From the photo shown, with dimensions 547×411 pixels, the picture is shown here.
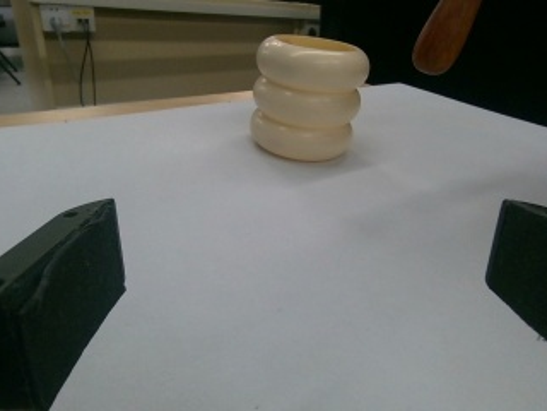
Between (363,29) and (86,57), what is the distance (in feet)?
3.42

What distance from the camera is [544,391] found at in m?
0.17

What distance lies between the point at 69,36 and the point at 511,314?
1564mm

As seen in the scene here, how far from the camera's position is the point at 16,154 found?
0.987 feet

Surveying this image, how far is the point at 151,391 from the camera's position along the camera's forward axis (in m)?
0.15

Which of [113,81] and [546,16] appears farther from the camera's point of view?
[113,81]

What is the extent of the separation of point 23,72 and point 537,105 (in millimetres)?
3599

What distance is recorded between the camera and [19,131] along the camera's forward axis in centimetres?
34.3

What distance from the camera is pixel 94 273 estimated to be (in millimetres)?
77

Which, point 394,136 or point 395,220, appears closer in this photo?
point 395,220

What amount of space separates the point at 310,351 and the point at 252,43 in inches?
70.98

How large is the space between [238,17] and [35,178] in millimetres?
1627

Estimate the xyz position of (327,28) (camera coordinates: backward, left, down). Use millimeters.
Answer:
(-1661, -240, -791)

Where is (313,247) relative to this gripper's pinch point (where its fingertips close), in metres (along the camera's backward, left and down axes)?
(-0.131, -0.019, 0.025)

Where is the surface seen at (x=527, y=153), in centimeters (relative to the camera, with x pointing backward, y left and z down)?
(-45.1, -30.5, -6.3)

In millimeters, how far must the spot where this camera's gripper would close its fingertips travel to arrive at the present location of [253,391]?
87

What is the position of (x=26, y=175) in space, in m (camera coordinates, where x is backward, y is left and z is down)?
(-0.275, 0.187, -0.023)

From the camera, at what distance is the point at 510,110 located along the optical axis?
83.3 centimetres

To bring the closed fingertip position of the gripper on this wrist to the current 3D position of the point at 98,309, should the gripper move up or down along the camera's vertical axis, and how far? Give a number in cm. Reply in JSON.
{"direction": "down", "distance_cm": 2.0}

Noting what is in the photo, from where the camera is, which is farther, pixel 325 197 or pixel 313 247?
pixel 325 197

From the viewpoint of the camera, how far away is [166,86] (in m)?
1.62

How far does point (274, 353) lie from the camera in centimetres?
17.0

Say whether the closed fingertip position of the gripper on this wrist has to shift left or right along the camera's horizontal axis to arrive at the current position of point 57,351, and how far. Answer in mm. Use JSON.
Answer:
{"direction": "left", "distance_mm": 45}

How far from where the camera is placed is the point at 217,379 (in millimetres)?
155

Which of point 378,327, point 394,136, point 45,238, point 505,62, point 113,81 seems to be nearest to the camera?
point 45,238

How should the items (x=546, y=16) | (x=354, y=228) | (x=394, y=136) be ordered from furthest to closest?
(x=546, y=16)
(x=394, y=136)
(x=354, y=228)
